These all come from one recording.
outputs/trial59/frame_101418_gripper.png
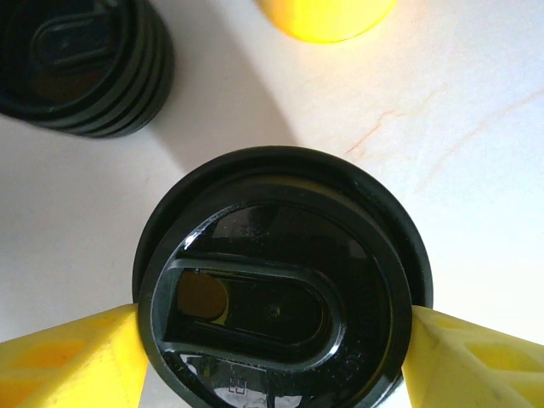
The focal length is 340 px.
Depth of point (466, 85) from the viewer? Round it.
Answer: around 0.19 m
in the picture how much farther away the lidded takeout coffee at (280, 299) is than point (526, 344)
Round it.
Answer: around 0.02 m
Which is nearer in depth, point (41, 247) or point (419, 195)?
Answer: point (419, 195)
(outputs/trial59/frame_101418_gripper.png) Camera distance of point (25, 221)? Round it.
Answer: around 0.23 m
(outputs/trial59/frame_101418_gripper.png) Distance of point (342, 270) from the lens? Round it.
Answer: around 0.09 m
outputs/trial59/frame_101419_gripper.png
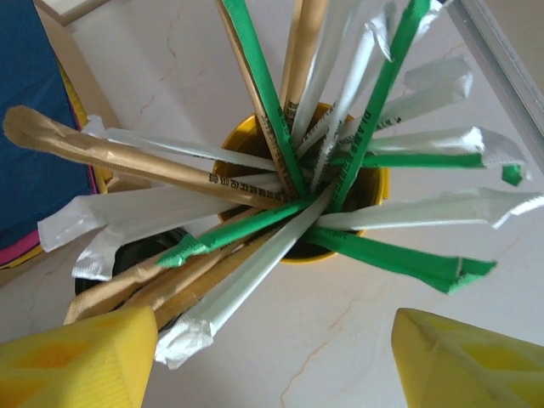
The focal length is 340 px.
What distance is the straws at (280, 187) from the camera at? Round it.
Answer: around 0.22 m
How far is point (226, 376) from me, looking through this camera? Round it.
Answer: around 0.29 m
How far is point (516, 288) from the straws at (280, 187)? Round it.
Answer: around 0.21 m
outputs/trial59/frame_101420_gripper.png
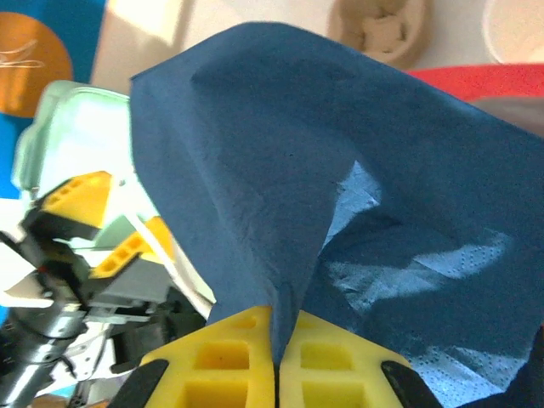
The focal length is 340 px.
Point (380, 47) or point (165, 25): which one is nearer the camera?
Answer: point (380, 47)
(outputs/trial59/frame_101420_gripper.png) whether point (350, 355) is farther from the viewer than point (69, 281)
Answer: no
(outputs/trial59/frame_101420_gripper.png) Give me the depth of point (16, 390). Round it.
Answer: around 0.27 m
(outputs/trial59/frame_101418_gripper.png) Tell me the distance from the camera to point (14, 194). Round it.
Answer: around 0.23 m
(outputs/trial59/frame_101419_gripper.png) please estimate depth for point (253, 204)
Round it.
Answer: around 0.19 m
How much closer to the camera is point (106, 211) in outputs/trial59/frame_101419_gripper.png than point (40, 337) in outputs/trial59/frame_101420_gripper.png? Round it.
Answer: 0.13 m
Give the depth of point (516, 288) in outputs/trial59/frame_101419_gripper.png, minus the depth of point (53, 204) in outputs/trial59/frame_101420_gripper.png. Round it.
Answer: -0.04 m
